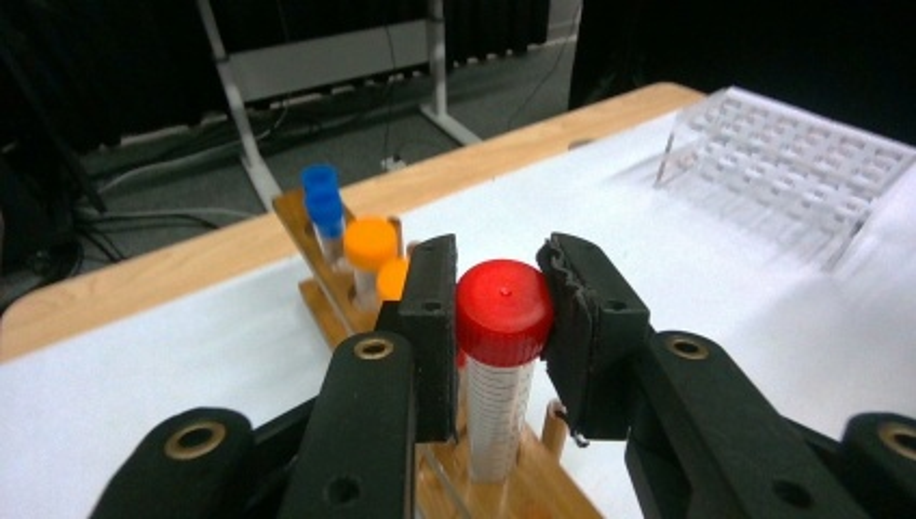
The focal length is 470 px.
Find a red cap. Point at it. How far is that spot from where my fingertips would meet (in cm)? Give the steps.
Where the fingertips would meet: at (498, 291), depth ≈ 11.4 cm
Red cap: at (504, 312), depth ≈ 8.7 cm
Forward = object depth - fingertip depth = 8.7 - 11.4 = -2.7 cm
Right of the fingertips ≈ -0.1 cm
Down from the fingertips ≈ 0.2 cm
Distance = √(forward² + right² + down²) = √((-2.7)² + (-0.1)² + 0.2²) = 2.7 cm
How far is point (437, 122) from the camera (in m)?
1.884
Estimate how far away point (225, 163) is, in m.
1.717
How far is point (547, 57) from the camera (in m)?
2.539
